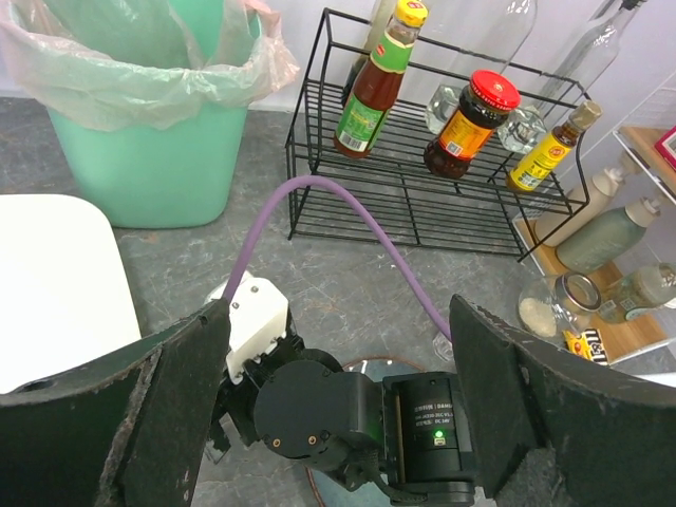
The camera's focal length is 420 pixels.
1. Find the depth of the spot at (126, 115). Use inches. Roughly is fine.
15 inches
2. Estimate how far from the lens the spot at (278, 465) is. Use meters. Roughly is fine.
0.45 meters
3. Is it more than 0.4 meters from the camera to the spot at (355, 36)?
yes
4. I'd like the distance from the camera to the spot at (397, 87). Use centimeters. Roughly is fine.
46 centimeters
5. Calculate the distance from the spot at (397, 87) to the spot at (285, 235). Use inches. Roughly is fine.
11 inches
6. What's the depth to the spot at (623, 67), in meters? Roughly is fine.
0.62 meters
